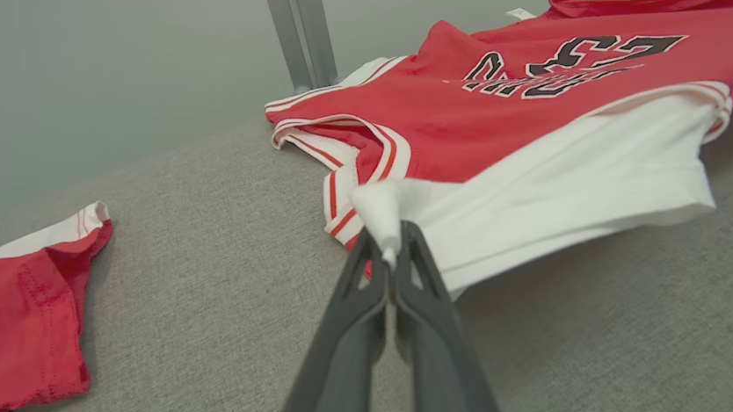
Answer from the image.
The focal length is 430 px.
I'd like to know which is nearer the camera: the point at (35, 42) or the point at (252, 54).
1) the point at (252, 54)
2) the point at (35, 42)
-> 2
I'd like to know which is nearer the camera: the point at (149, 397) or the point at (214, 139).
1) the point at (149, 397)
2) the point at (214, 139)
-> 1
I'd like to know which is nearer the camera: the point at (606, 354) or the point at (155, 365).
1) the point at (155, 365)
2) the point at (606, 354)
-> 2
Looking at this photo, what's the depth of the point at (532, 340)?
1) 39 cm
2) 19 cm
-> 2
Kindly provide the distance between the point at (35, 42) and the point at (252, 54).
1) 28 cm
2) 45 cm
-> 1
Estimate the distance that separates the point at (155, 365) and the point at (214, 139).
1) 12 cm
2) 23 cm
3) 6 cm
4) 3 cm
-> 2
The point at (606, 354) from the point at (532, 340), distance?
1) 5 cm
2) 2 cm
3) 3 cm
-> 3
